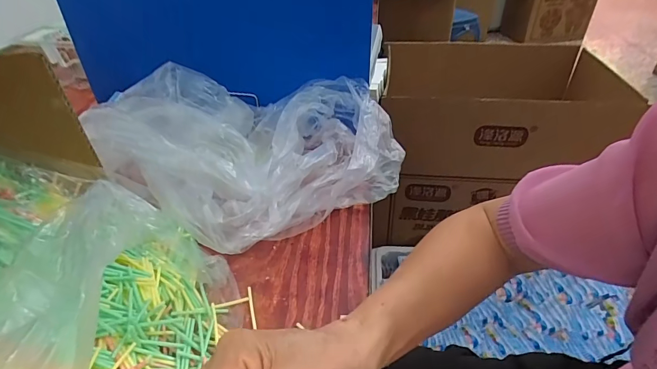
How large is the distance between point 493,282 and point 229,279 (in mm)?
303

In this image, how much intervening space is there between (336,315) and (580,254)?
0.258m

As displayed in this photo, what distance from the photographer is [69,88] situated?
0.958m

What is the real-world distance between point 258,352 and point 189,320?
0.255 meters

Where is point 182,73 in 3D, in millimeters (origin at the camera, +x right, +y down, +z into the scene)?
(-213, -162, 557)

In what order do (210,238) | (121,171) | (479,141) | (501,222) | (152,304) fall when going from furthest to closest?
1. (479,141)
2. (121,171)
3. (210,238)
4. (152,304)
5. (501,222)

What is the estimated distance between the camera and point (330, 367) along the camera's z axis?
0.209 metres

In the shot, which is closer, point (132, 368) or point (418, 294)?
point (418, 294)

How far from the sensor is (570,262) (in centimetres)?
29.4

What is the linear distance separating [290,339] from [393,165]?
0.416 m

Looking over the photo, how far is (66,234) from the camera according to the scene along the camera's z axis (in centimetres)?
29.3

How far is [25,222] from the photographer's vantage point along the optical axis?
43.4 cm

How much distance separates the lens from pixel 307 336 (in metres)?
0.218

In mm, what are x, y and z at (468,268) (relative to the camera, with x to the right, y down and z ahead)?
(118, 71, 323)

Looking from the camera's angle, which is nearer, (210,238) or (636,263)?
(636,263)

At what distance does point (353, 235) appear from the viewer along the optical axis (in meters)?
0.544

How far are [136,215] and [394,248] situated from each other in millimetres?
734

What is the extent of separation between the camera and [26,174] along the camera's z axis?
1.459 ft

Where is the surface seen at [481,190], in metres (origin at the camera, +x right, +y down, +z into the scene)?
(0.372, 0.015, 0.931)

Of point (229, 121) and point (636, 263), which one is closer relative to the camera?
point (636, 263)

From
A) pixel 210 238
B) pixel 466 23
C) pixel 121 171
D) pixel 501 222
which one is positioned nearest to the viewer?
pixel 501 222

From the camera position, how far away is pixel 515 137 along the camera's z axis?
82.5cm

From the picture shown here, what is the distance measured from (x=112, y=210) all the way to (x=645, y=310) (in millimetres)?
492
